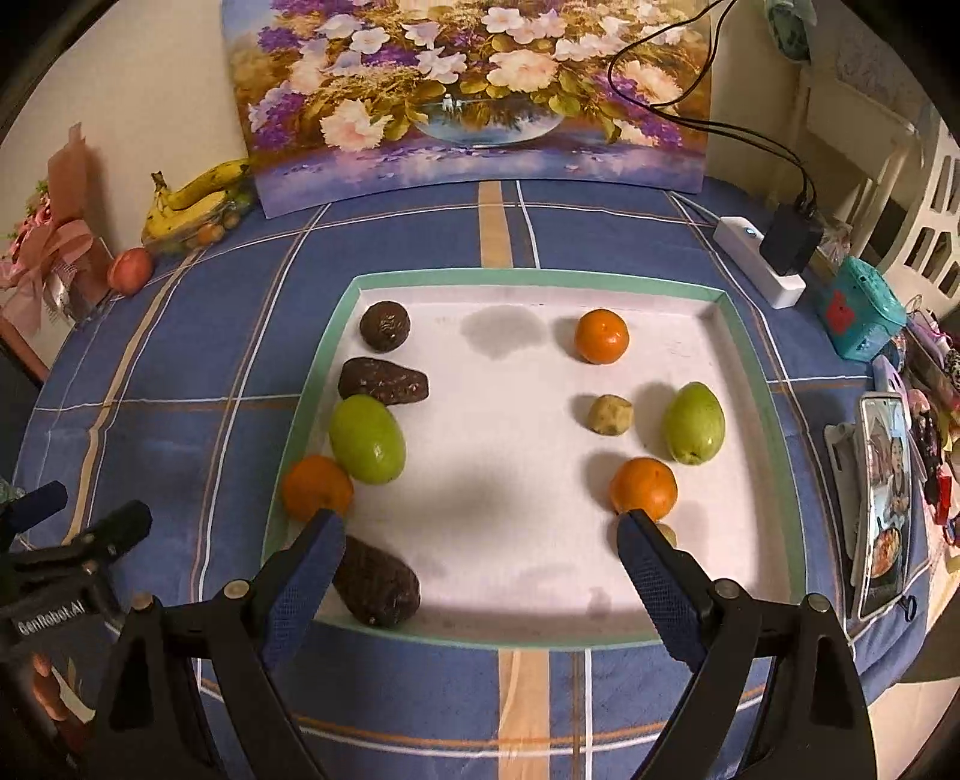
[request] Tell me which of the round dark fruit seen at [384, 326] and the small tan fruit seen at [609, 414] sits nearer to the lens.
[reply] The small tan fruit.
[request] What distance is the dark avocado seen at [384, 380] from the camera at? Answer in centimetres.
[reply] 21.3 centimetres.
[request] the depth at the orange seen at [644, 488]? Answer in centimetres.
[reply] 16.3 centimetres.
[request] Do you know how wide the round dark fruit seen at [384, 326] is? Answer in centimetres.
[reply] 3.5 centimetres.
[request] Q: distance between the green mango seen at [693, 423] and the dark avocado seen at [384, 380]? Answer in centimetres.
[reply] 17.7 centimetres.
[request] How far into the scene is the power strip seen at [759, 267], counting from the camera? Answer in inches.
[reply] 10.4 inches.
